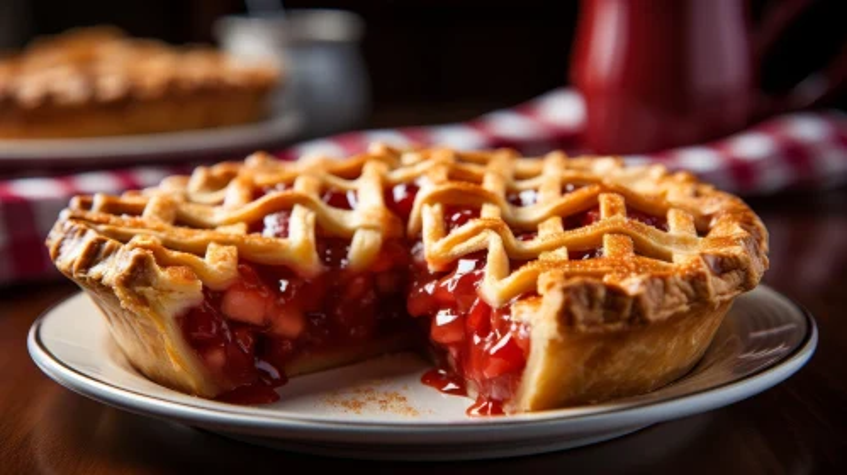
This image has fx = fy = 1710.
the white ceramic plate @ (416,409) camera distance: 60.8 centimetres.
line length the plate rim @ (421,426) to the white ceramic plate @ (416,409): 8.5 centimetres.
longest extent of the white ceramic plate @ (416,409): 25.4 centimetres.
